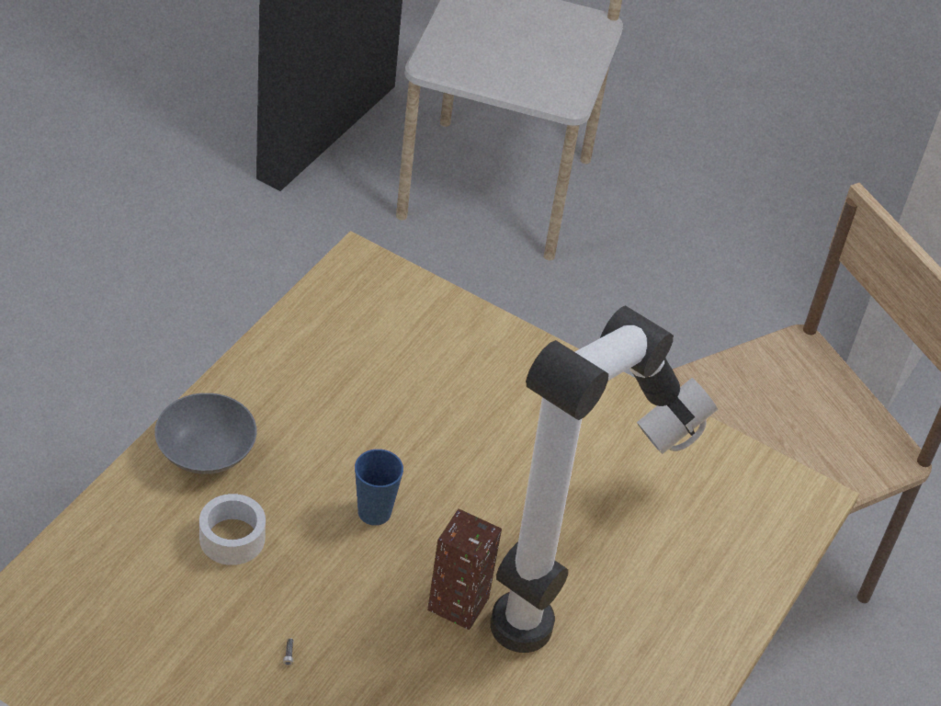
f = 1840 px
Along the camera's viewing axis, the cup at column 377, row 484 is 2.93 m out.
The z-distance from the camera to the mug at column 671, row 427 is 2.88 m.
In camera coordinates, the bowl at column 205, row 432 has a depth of 3.01 m.
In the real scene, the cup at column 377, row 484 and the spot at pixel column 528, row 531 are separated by 0.41 m, point to point.
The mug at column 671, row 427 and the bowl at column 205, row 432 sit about 0.76 m from each other.
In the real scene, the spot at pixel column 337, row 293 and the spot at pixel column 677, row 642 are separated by 0.89 m, point to point.
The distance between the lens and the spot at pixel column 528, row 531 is 2.60 m.
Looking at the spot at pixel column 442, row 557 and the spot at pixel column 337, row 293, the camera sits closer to the spot at pixel column 442, row 557.
